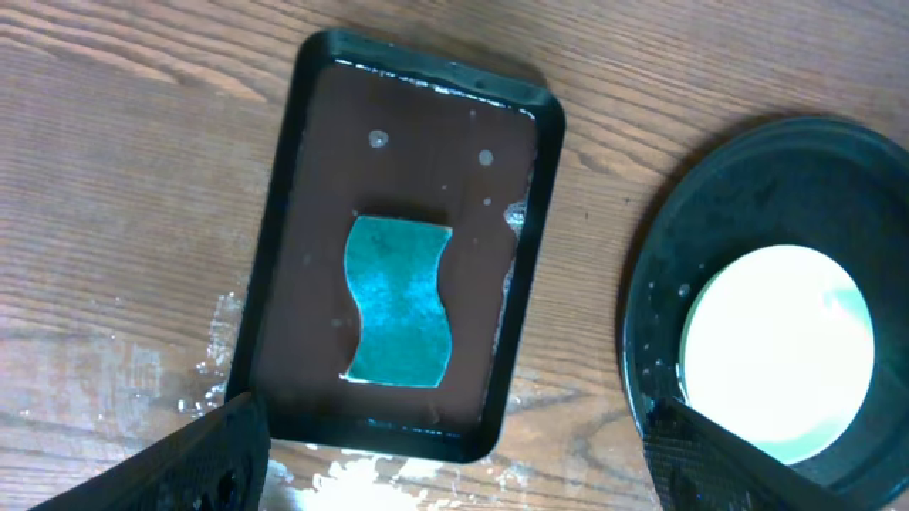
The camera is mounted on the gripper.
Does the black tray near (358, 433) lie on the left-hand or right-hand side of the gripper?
left
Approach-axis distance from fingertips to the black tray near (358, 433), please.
approximately 17.4cm
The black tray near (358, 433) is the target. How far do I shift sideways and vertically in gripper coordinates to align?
left: 7.2cm, down: 19.3cm
